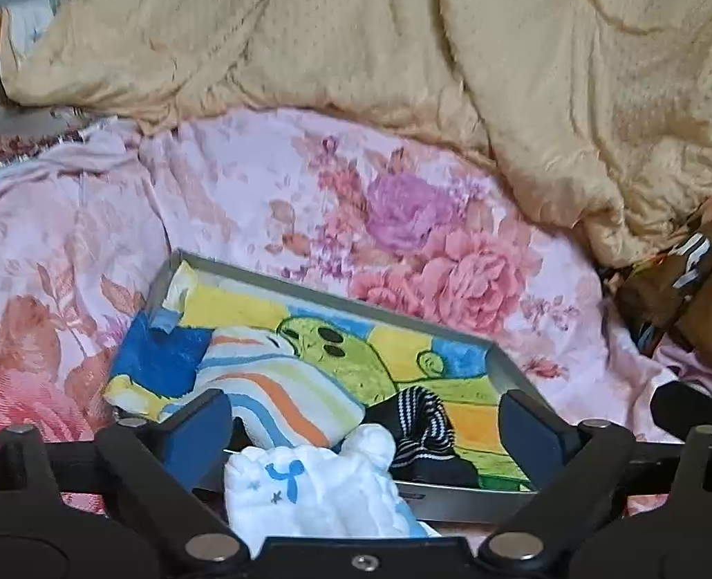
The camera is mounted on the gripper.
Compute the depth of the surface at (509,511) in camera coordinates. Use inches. 12.3 in
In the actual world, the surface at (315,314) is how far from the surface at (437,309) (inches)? 6.7 in
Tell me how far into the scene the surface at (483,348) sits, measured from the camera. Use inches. 22.0 in
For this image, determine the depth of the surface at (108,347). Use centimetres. 30.9 cm
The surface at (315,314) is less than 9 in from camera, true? No
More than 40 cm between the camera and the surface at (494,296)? Yes
